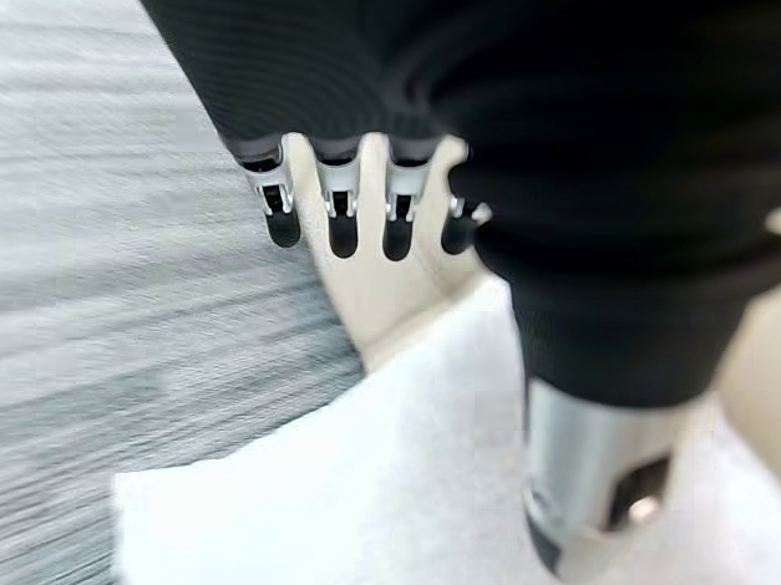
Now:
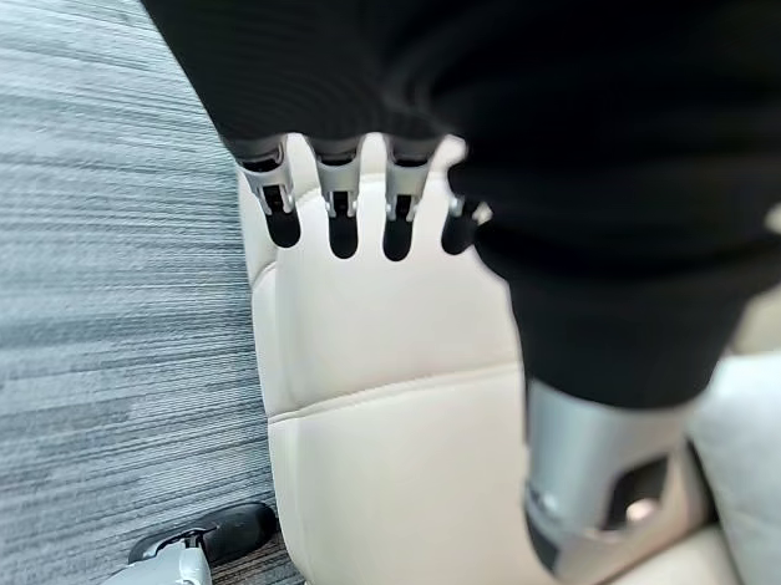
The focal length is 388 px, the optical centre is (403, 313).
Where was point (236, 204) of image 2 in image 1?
hidden
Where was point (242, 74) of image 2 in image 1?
on the gripper
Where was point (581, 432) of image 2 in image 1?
on the gripper
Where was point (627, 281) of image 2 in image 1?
on the gripper
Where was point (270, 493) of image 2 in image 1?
hidden
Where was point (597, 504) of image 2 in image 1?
on the gripper
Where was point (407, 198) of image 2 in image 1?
on the gripper
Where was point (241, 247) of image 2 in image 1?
hidden
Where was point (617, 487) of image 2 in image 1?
on the gripper
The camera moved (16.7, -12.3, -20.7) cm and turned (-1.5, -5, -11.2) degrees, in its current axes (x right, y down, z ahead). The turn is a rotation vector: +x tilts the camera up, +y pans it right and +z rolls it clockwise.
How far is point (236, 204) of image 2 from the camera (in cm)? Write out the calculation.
Same point in image 1: hidden, so can't triangulate
Depth by eye ≈ 64.0 cm
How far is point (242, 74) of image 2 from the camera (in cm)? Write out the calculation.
Same point in image 1: it moves with the camera, so can't triangulate
Depth by eye ≈ 6.5 cm
